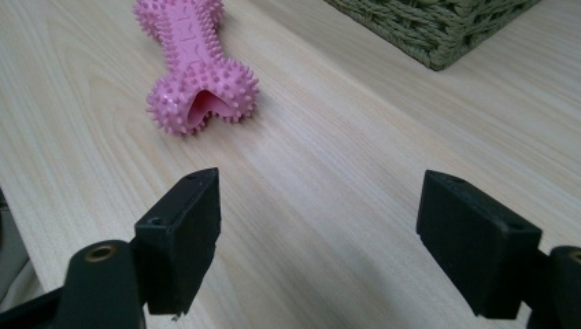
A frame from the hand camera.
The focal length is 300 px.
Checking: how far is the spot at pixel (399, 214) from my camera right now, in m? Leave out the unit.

0.141

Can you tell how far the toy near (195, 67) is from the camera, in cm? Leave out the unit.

15.6

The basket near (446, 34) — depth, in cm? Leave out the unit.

17.0

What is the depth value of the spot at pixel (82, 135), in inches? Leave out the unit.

6.8

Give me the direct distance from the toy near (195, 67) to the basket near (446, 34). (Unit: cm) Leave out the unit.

14.2

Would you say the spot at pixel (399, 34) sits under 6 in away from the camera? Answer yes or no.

No

